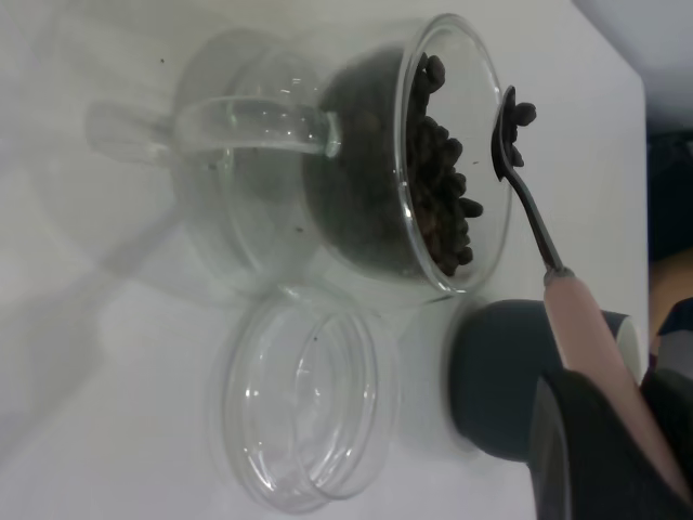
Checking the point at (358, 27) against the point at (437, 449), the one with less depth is the point at (358, 27).
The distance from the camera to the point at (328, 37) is 289mm.
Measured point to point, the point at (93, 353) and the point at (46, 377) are 15mm apart.
